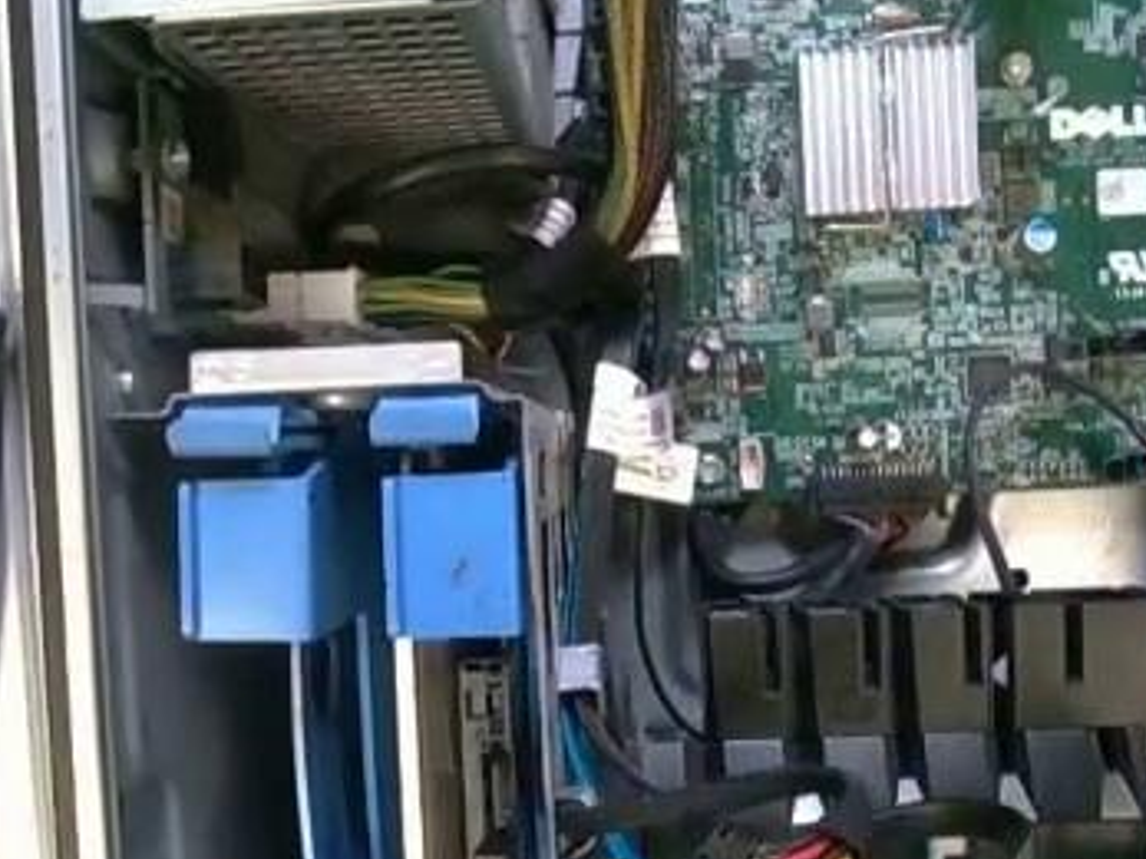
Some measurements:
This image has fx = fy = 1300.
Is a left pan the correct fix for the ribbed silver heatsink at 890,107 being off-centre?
No
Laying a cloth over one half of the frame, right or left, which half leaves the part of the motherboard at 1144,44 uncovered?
Left
